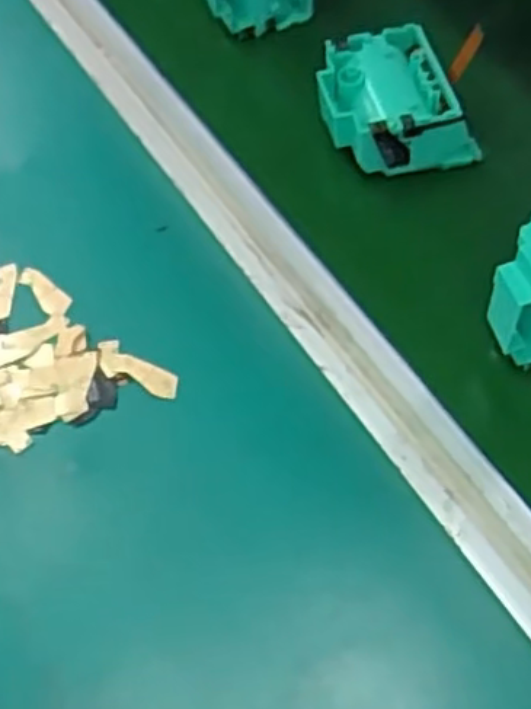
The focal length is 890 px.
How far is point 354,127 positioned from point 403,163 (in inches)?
1.32

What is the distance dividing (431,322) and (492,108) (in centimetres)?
14.8

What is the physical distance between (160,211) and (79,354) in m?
0.10

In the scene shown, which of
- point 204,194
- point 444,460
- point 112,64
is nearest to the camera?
point 444,460

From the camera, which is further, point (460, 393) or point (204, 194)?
point (204, 194)

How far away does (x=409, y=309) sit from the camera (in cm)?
46.9

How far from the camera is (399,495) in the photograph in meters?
0.39

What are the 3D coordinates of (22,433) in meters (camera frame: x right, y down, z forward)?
(-0.114, 0.038, 0.419)

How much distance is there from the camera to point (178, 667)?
0.36 meters

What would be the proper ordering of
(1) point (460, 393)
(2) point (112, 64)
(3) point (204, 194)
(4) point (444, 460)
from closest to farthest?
1. (4) point (444, 460)
2. (1) point (460, 393)
3. (3) point (204, 194)
4. (2) point (112, 64)

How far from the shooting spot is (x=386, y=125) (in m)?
0.47

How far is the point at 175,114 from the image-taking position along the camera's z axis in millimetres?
534

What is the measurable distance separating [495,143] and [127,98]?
215 millimetres

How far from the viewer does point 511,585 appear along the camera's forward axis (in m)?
0.36

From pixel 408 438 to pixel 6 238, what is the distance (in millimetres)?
248

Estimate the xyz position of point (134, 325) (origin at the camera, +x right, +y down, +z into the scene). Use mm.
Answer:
(-66, -14, 459)

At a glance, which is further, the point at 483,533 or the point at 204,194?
the point at 204,194

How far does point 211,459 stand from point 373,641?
0.362 ft

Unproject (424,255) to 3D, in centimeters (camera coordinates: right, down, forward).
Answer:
(8.5, -5.2, 48.2)

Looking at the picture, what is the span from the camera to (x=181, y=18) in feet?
2.05

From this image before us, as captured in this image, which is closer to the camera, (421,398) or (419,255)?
(421,398)

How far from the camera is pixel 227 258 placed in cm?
47.3

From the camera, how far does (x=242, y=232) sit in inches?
19.00
